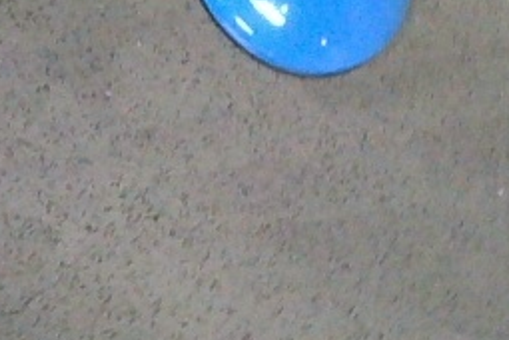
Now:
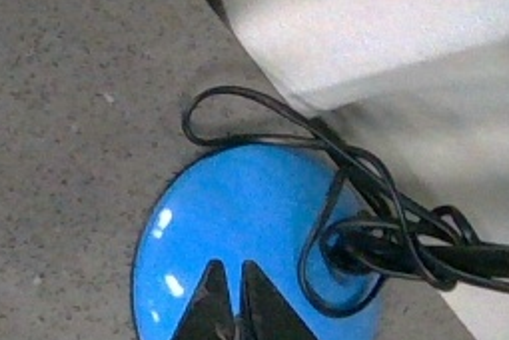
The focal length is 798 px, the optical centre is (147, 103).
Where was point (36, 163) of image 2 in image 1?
out of view
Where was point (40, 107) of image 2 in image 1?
out of view
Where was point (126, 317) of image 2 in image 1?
out of view
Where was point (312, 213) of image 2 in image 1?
out of view
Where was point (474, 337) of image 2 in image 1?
out of view
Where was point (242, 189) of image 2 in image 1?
out of view
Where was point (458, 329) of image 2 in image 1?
out of view
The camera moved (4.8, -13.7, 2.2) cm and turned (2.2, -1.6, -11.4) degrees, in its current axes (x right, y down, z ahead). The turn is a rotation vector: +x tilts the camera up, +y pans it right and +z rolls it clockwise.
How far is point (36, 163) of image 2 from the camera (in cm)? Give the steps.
Match in image 1: out of view, so can't triangulate
Depth by eye ≈ 35.7 cm
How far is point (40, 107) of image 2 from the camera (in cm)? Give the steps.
Match in image 1: out of view, so can't triangulate
Depth by eye ≈ 36.1 cm
